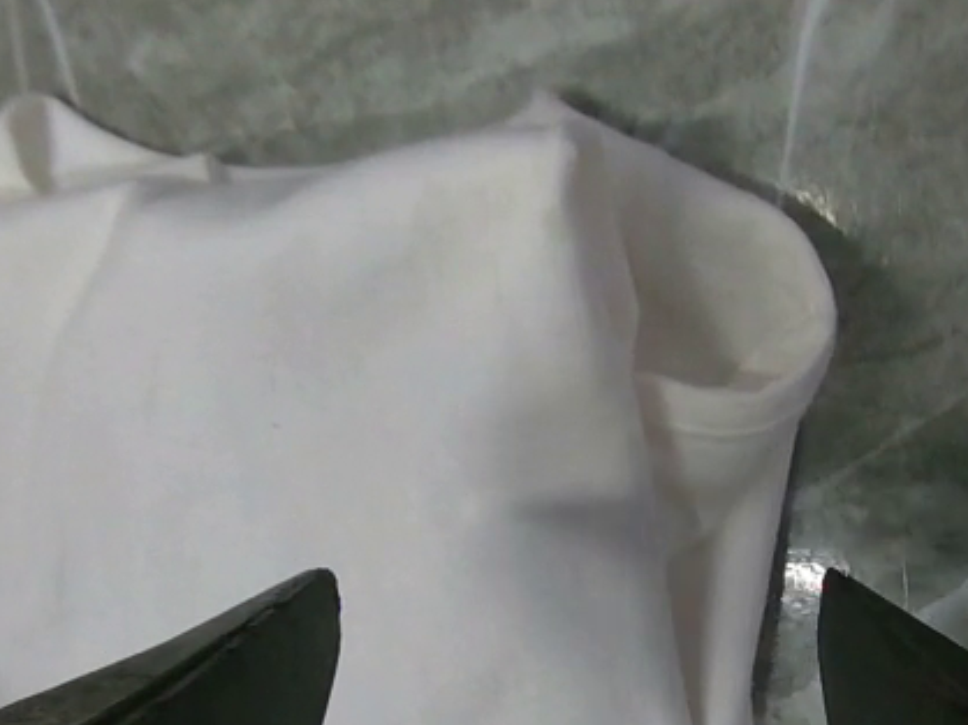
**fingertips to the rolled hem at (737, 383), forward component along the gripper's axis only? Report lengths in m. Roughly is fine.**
The axial distance from the jaws to the rolled hem at (737, 383) is 0.03 metres.

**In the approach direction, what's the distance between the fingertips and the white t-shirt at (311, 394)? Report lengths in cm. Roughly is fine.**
Counting only the direction the gripper points, the white t-shirt at (311, 394) is ahead of the jaw tips by 4 centimetres.

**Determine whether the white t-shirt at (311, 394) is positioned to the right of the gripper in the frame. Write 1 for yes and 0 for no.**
0

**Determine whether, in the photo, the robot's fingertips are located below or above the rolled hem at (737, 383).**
In the photo, the robot's fingertips are below the rolled hem at (737, 383).

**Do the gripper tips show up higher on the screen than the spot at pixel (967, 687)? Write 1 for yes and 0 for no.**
1.

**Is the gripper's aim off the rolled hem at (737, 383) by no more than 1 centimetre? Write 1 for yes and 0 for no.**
0

